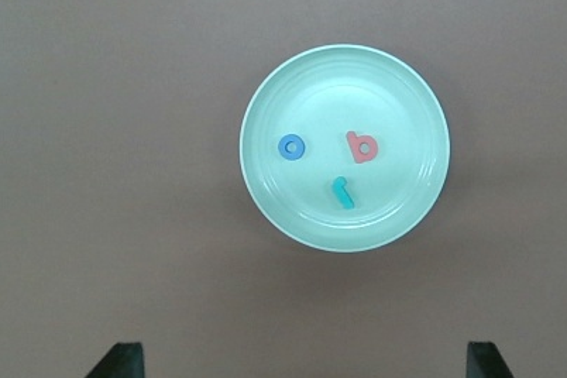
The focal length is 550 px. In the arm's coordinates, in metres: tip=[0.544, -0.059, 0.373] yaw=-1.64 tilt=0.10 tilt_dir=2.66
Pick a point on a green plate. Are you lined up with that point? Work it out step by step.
Green plate: at (344, 137)
Where the gripper would land: (345, 143)
Gap right in the image ~ 0.000 m
Gap up in the image ~ 0.006 m
Image right, in the arm's axes = (cos(yaw), sin(yaw)) = (cos(-1.64), sin(-1.64)) = (-0.069, -0.998)
Image up, in the arm's axes = (-sin(yaw), cos(yaw)) = (0.998, -0.069)
Move = gap right * image right + gap up * image up = 0.000 * (-0.069, -0.998) + 0.006 * (0.998, -0.069) = (0.006, 0.000) m
Target = tip + move = (0.544, -0.059) + (0.006, 0.000) = (0.550, -0.059) m
Length of the move = sqrt(0.006**2 + 0.000**2) = 0.006 m
Lined up (within 0.02 m)? 0.006 < 0.02, so yes
